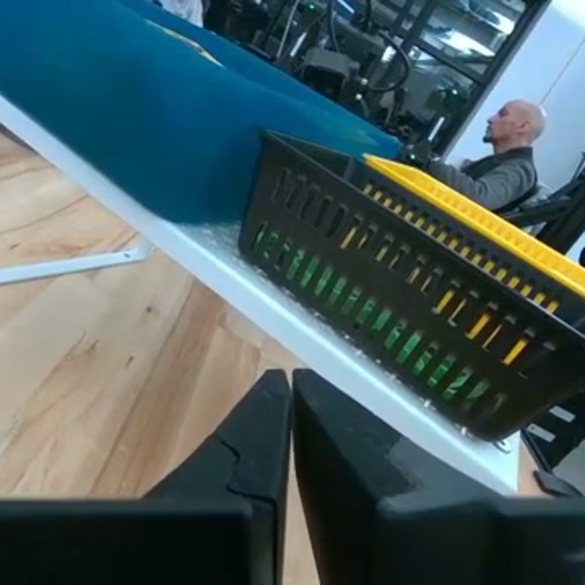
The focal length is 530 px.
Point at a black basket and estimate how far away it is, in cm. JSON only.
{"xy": [493, 351], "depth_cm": 17.7}
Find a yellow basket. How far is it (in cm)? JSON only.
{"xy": [579, 281], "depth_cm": 27.5}
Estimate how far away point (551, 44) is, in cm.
420.5
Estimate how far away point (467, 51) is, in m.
4.33
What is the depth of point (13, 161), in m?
0.55
